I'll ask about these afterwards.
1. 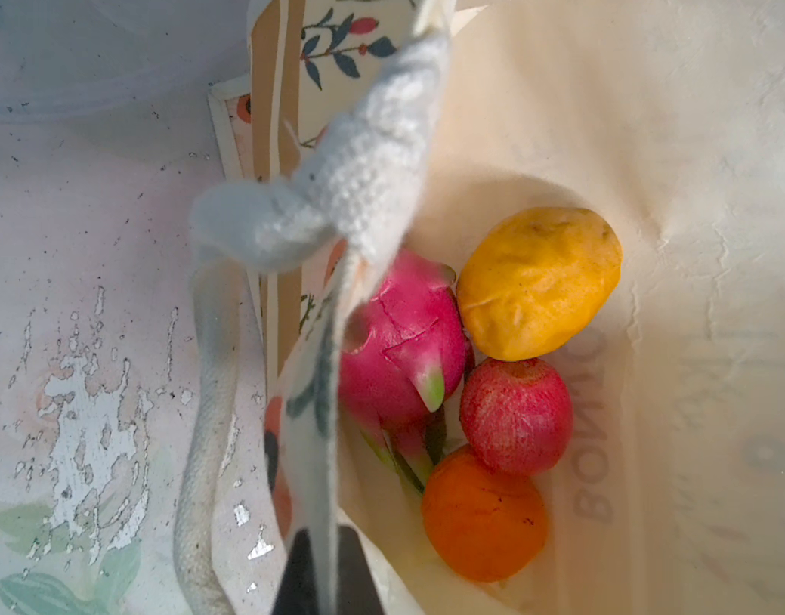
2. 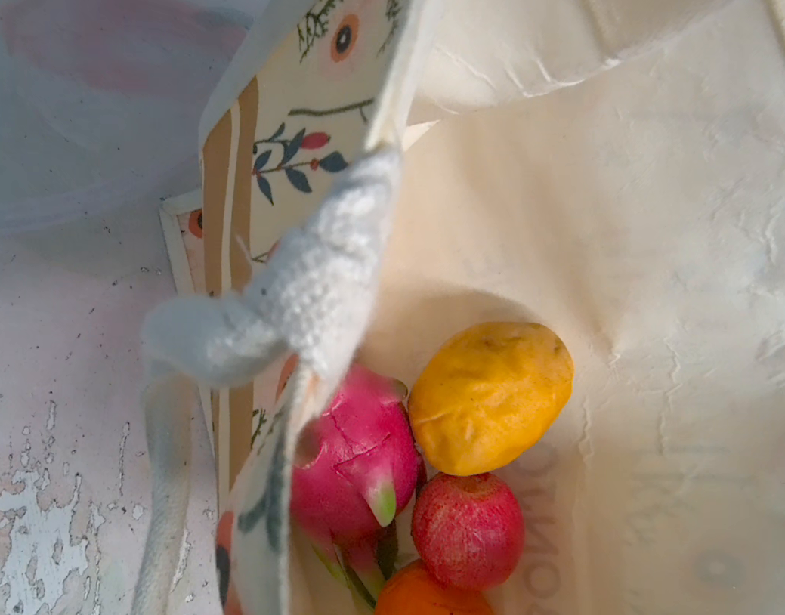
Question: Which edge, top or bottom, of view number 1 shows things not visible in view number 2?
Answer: bottom

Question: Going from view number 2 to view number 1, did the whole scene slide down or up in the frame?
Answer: up

